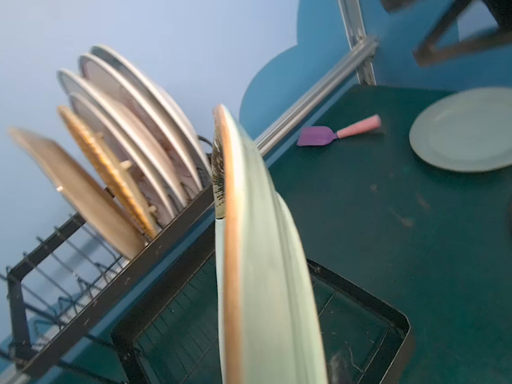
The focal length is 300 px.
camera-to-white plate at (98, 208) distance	0.265 m.
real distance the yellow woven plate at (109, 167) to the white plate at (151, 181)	0.038 m.
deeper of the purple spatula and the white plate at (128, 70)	The purple spatula.
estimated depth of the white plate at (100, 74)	0.299 m.
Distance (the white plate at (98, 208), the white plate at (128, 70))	0.124 m.
